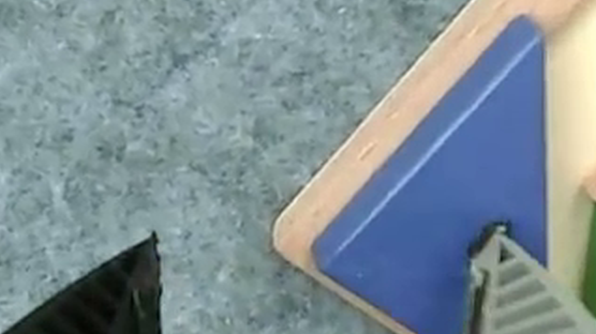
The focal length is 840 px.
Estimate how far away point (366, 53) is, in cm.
13.3
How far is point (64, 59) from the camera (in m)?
0.134
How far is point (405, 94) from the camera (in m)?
0.128
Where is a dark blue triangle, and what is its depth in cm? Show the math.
Location: (454, 190)
Opposite edges: (411, 132), (546, 251)
Span in pixels = sqrt((546 - 411)**2 + (251 - 132)**2) = 180 px
Physical span ~ 2.8 cm
Distance from the camera = focal length * physical span / span in pixels = 840 * 2.8 / 180 = 13.1 cm
